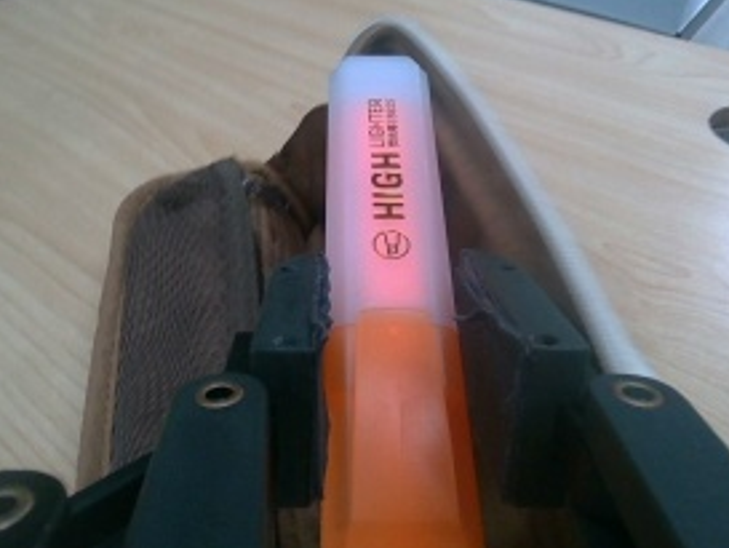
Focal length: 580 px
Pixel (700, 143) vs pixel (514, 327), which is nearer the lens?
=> That would be pixel (514, 327).
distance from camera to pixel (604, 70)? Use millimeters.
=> It's about 368 mm away.
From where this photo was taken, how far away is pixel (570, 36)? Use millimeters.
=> 401 mm or so.
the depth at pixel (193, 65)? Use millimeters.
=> About 388 mm from the camera.
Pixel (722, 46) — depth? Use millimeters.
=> It's roughly 1653 mm from the lens.
